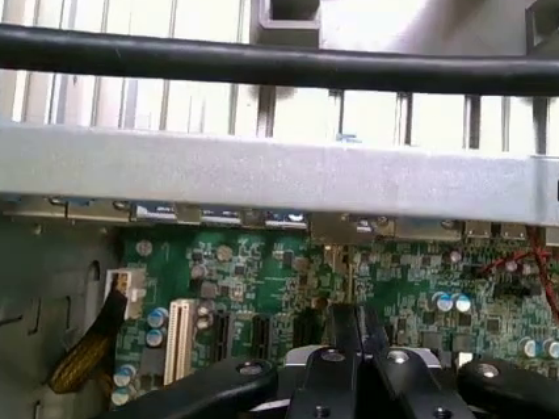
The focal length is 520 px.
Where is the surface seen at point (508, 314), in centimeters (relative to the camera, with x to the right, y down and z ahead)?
(11.9, 5.4, 26.2)

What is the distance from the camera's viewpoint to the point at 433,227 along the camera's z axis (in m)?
0.155

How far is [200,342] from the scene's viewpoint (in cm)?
27.0

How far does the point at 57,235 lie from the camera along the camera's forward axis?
0.720 feet

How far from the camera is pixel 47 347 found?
0.224 m

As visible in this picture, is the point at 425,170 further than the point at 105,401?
No

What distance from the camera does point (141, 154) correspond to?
12.1cm

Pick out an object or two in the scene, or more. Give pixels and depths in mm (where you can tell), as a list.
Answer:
- black cable (159, 51)
- green motherboard (458, 286): 264 mm

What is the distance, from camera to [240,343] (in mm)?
271

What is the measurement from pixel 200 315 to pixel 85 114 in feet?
0.434

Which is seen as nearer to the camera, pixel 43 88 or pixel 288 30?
pixel 288 30

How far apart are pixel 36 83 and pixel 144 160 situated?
0.219 metres

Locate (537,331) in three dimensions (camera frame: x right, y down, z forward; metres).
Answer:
(0.133, 0.063, 0.260)

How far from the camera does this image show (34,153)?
0.401 ft

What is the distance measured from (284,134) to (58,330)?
150 millimetres

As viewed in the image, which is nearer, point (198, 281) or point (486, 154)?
point (486, 154)

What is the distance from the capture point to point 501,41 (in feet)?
0.926

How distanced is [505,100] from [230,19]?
0.167 metres
